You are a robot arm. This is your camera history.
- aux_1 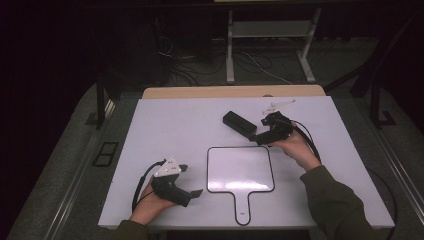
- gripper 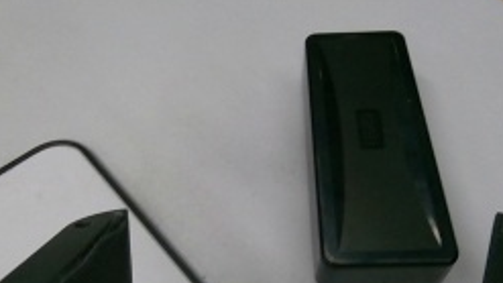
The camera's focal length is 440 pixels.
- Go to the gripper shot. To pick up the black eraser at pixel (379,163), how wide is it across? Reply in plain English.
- A grasp on the black eraser at pixel (379,163) requires a jaw opening of about 4.7 cm.
